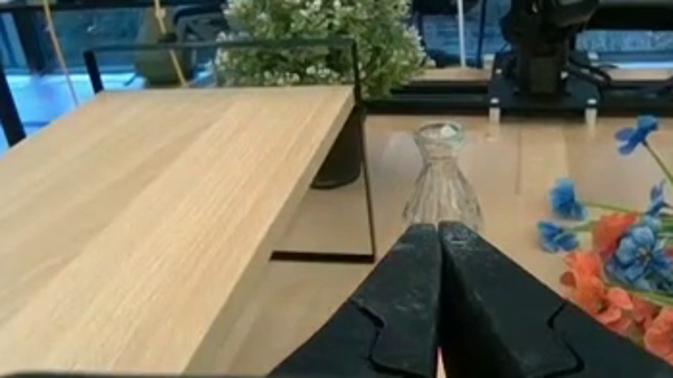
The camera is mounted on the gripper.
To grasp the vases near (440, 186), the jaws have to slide right.
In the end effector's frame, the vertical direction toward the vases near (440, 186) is down.
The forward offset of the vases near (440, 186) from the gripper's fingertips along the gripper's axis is 12.4 in.
